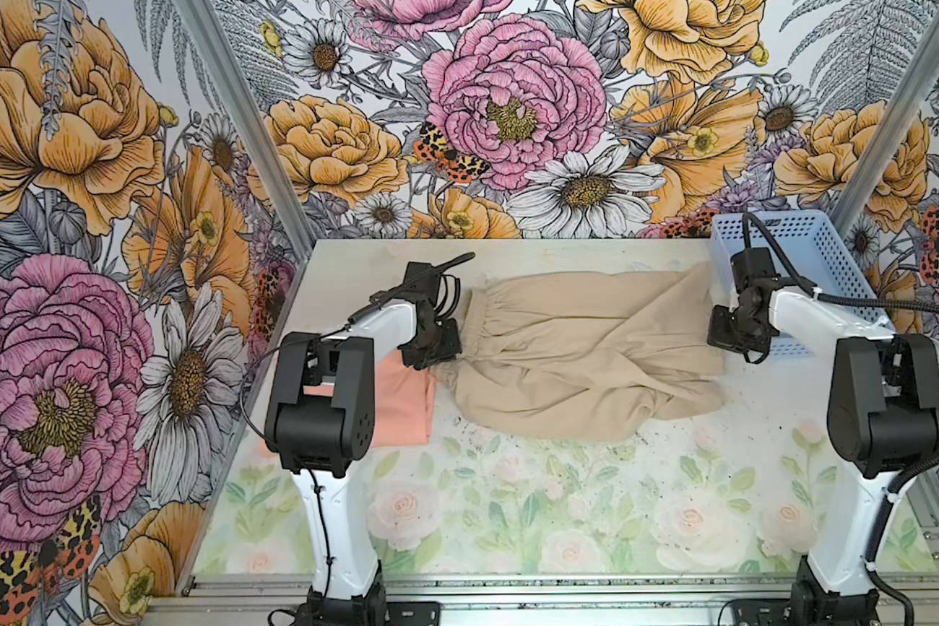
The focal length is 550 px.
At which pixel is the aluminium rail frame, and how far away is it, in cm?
(186, 622), 80.7 cm
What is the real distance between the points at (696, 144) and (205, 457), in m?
1.048
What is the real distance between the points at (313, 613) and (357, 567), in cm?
8.3
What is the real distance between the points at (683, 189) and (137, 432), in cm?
103.9
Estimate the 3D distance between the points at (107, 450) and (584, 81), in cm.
90.7
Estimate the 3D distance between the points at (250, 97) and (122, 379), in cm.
53.8
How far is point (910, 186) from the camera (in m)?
1.013
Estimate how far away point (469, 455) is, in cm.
92.3
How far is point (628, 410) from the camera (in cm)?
93.5
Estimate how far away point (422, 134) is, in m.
1.066
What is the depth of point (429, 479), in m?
0.896
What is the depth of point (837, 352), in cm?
57.2
